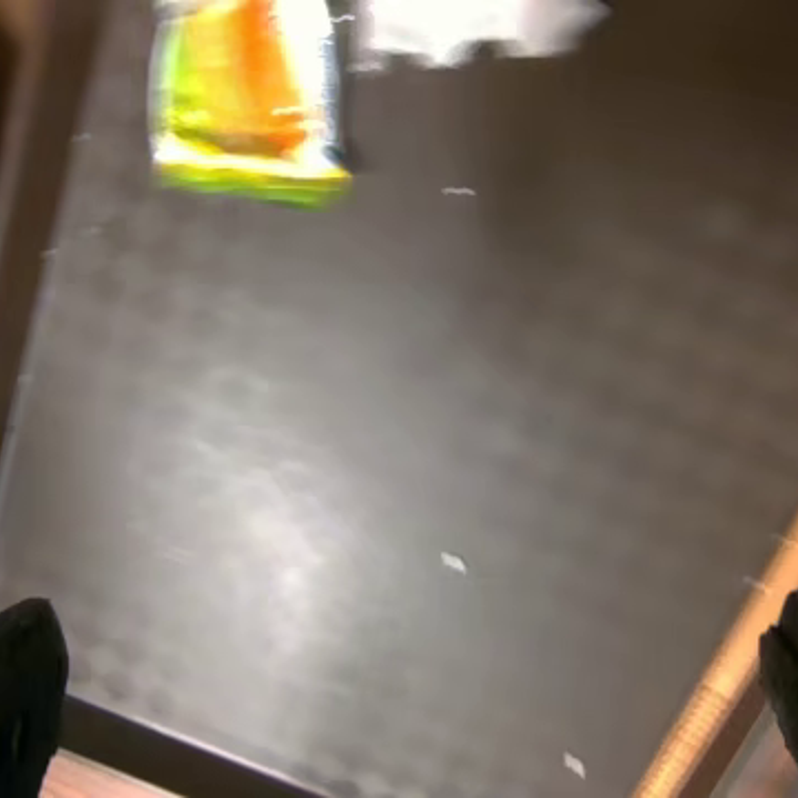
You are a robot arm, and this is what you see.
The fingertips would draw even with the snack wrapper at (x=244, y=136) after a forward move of 0.156 meters.
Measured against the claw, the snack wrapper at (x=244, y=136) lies left.
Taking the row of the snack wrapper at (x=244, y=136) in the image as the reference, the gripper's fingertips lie below it.
